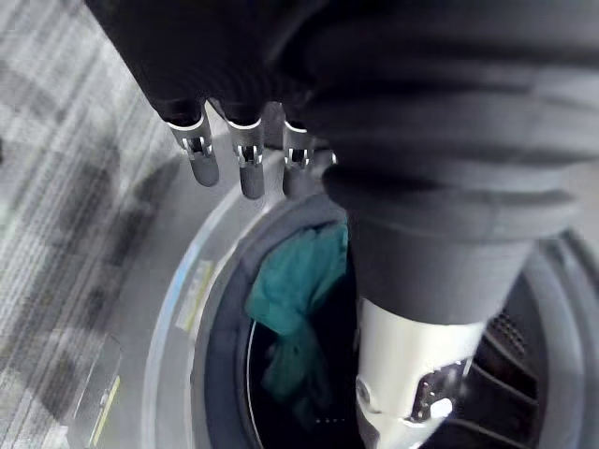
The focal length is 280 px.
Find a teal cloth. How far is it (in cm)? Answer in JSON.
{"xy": [298, 273], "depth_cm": 33.1}
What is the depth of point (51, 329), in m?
0.440
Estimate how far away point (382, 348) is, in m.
0.075
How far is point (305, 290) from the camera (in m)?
0.328
